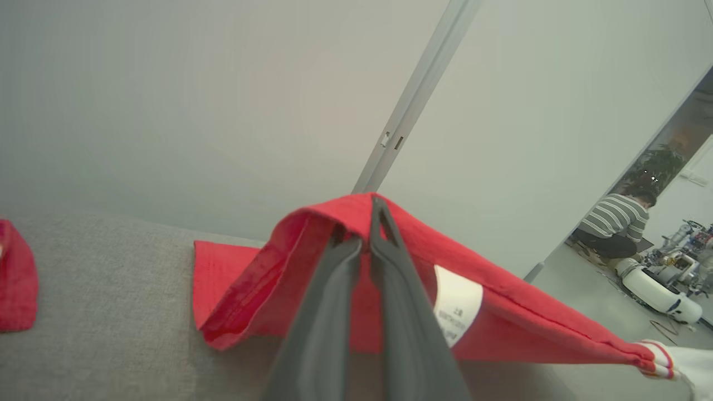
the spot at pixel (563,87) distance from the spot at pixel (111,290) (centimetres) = 84
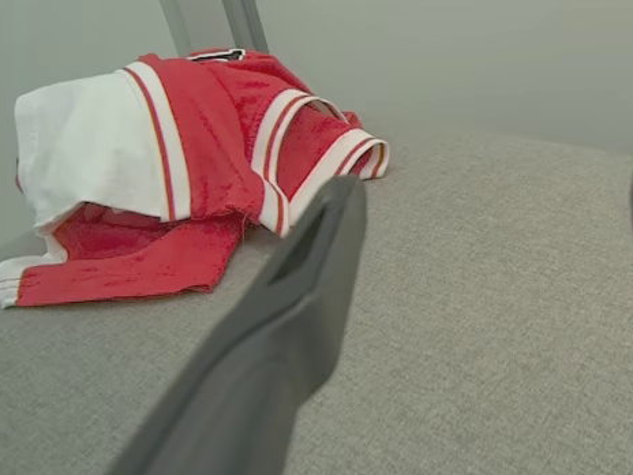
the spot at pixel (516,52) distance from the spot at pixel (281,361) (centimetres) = 73
